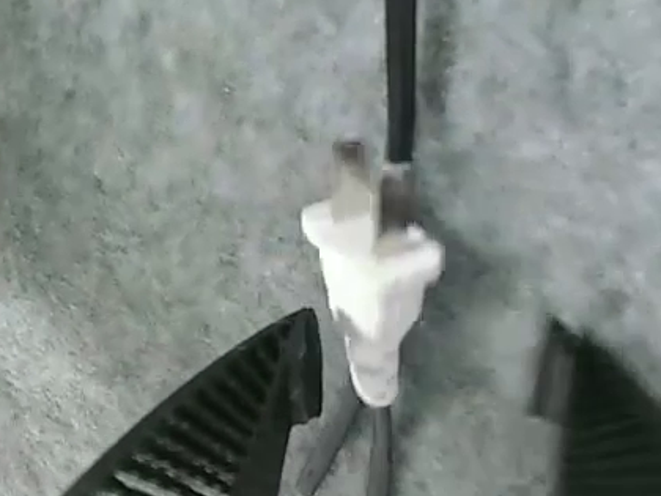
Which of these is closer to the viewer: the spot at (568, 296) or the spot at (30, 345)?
The spot at (568, 296)
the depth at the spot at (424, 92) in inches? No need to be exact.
5 inches
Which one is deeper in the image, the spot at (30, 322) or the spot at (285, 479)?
The spot at (30, 322)
